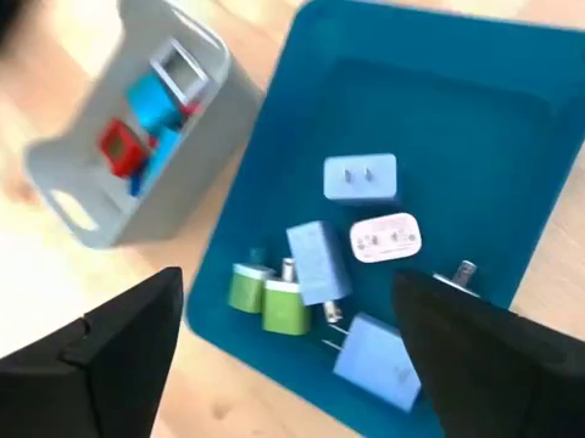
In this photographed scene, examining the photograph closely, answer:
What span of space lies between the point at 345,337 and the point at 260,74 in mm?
232

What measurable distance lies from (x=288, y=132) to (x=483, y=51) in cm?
14.2

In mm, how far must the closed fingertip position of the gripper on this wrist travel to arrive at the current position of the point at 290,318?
190

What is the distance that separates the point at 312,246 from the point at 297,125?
10.7 cm

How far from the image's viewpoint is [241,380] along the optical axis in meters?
0.328

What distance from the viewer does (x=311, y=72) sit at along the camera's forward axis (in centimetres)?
30.8

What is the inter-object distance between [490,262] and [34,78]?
51.6 centimetres

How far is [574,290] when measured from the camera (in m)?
0.264

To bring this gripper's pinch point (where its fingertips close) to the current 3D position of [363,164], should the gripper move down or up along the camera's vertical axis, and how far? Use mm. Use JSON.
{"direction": "up", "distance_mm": 51}

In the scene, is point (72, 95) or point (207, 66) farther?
point (72, 95)

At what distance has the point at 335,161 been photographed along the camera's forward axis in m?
0.257

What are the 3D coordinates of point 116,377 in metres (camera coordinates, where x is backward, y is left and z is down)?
(-0.064, 0.029, 0.027)

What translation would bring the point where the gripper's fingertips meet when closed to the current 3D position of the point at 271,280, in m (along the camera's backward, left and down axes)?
(-0.190, 0.017, 0.029)

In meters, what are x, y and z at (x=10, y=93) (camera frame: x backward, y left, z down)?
(-0.462, 0.354, -0.159)

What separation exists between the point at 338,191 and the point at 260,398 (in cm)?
18.3

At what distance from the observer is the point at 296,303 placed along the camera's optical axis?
29.0 cm

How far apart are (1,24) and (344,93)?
0.461 m

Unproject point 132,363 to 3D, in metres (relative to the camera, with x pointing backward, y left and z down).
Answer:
(-0.070, 0.029, 0.026)

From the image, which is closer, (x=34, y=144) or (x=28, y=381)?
(x=28, y=381)

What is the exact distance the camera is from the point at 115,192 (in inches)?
15.23

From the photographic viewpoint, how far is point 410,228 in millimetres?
253

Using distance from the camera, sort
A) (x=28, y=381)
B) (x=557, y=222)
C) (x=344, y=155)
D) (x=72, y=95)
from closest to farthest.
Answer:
(x=28, y=381), (x=557, y=222), (x=344, y=155), (x=72, y=95)

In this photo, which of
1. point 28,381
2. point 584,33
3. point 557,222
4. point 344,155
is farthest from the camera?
point 344,155

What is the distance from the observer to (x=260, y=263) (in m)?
0.322

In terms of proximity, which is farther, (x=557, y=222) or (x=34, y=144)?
(x=34, y=144)

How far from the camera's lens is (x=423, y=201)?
0.962 ft

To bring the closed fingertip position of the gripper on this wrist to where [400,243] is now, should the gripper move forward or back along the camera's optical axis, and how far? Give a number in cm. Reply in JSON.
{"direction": "forward", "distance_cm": 14.7}
